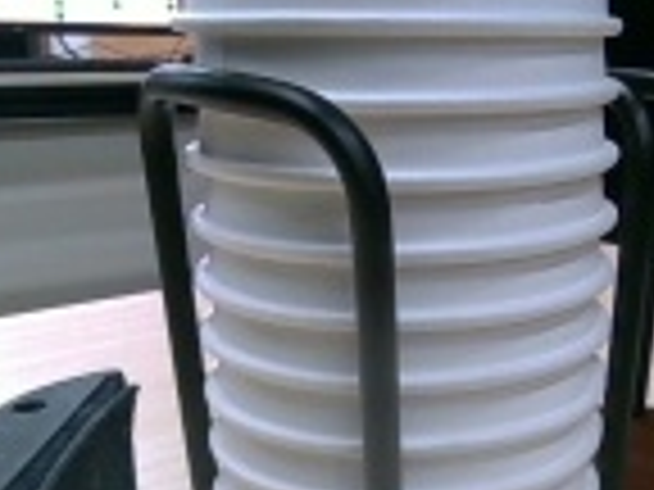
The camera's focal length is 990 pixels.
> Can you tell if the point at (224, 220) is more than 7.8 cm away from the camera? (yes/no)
Yes
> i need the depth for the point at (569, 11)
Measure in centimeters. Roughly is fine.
Estimated at 17 cm.
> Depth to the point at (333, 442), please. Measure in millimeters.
About 181 mm from the camera.
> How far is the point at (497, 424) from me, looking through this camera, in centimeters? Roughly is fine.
It's roughly 18 cm from the lens.
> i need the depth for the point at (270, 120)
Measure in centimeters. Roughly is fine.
The depth is 16 cm.
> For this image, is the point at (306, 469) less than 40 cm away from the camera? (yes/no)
Yes
